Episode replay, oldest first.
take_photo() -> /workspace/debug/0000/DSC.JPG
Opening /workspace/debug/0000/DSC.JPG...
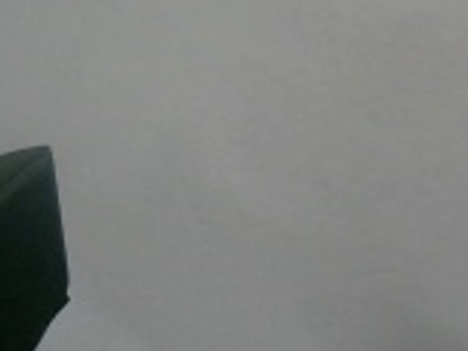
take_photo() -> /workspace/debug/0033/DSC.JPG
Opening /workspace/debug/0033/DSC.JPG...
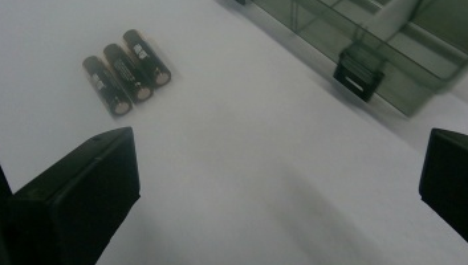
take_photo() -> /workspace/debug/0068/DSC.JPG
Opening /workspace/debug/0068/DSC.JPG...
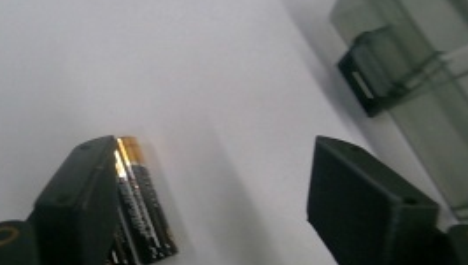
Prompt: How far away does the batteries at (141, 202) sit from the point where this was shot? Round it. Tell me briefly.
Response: I'd say 0.14 m.

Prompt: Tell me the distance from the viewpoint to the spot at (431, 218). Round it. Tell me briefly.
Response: The camera is 0.07 m from the spot at (431, 218).

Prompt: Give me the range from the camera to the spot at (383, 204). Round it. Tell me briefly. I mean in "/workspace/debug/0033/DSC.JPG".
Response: Its depth is about 0.15 m.

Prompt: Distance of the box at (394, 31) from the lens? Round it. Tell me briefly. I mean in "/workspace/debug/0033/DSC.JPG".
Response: Roughly 0.18 m.

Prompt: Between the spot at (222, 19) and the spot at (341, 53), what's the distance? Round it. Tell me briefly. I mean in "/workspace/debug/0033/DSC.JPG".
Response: roughly 0.10 m

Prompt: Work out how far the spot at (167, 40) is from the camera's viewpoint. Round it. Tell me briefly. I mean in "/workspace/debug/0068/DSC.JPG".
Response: The spot at (167, 40) sits about 0.17 m away.

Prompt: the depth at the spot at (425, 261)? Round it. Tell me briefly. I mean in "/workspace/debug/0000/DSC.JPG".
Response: I'd say 0.15 m.

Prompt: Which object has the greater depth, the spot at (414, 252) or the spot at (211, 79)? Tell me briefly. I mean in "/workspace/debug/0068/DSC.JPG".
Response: The spot at (211, 79) is deeper.

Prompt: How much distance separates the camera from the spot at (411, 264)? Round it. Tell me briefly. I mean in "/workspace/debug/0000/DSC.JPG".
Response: About 0.15 m from the camera.

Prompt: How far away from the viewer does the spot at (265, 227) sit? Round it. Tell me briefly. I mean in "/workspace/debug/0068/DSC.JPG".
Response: Depth: 0.15 m.

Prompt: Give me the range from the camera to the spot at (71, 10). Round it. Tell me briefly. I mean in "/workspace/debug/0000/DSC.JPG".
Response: I'd say 0.21 m.

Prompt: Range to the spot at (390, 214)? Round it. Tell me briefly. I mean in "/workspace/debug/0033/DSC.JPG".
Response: I'd estimate 0.15 m.

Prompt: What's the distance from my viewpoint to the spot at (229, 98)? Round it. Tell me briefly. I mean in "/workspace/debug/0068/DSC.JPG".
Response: About 0.17 m from the camera.

